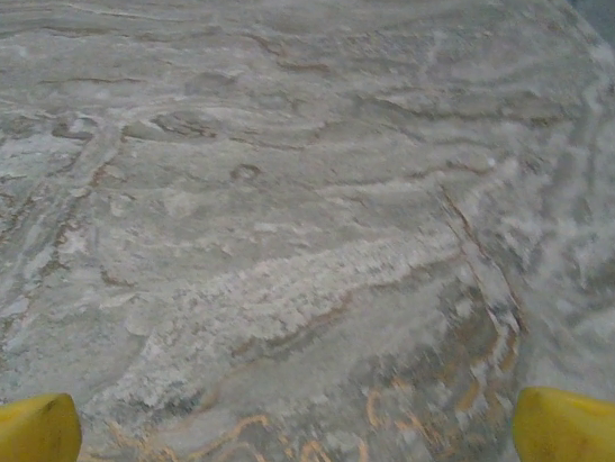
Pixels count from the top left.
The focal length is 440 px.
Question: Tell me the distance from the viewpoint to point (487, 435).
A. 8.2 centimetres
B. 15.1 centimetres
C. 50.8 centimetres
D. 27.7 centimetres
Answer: B

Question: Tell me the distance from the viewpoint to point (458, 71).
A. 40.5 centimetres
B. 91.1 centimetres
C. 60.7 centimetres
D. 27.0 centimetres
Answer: D

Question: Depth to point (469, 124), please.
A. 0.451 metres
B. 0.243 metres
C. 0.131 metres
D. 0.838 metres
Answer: B

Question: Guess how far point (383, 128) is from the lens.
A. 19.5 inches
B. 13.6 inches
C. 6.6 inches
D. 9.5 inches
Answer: D

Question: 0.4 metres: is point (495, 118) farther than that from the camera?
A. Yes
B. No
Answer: B

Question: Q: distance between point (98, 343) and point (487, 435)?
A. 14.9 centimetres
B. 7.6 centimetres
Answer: A

